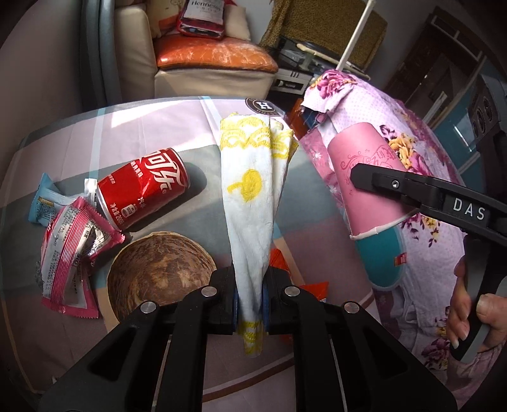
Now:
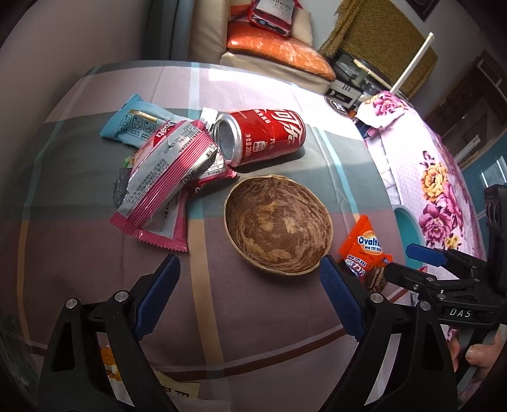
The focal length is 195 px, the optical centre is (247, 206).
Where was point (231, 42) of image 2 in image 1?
[161, 59]
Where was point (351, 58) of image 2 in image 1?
[294, 43]
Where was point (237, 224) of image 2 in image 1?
[130, 290]
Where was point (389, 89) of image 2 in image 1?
[336, 66]
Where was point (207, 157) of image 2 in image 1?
[85, 238]
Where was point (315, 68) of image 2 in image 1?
[253, 64]
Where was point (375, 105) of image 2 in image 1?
[319, 87]
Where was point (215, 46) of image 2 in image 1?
[145, 68]
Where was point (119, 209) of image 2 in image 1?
[43, 294]
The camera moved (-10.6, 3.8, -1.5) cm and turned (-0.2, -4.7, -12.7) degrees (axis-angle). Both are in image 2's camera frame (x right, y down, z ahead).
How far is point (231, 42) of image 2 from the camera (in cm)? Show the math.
Match in image 1: (161, 59)
Lens distortion: too large to triangulate
Depth ~ 65.1 cm
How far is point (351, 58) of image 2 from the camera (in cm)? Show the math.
Match in image 1: (294, 43)
Lens distortion: too large to triangulate
Depth ~ 98.6 cm
